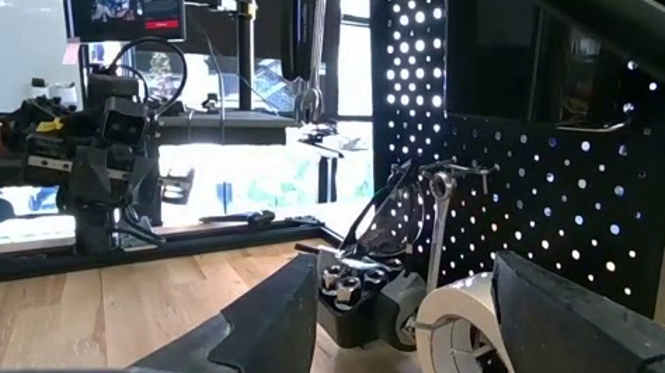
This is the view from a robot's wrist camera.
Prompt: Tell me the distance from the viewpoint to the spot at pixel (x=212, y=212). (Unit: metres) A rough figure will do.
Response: 0.99 m or so.

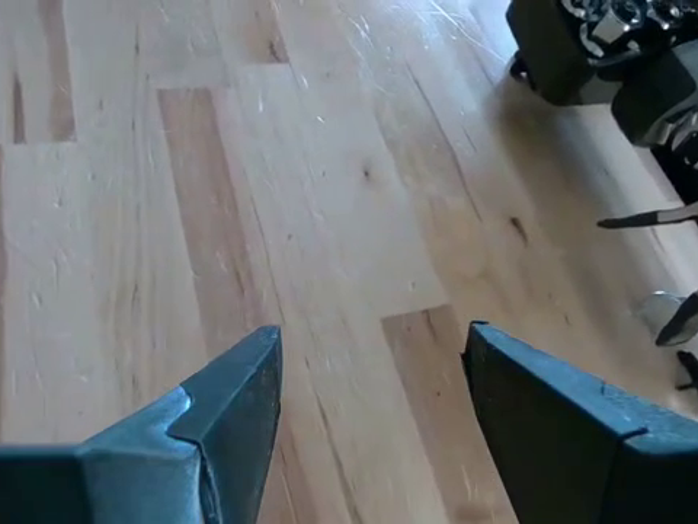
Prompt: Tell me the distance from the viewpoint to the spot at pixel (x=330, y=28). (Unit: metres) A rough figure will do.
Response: 0.34 m or so.

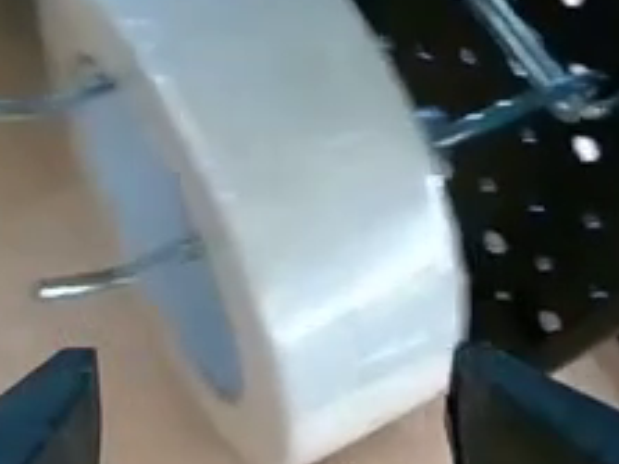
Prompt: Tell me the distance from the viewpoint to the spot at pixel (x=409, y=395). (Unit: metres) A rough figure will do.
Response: 0.18 m or so.

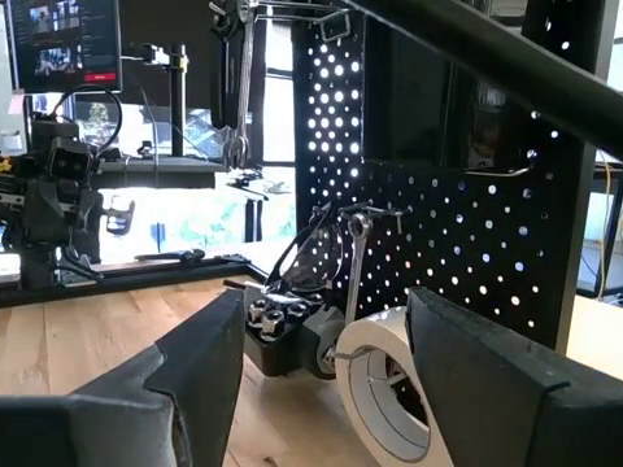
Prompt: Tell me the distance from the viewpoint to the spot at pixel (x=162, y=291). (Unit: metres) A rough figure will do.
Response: 0.73 m or so.

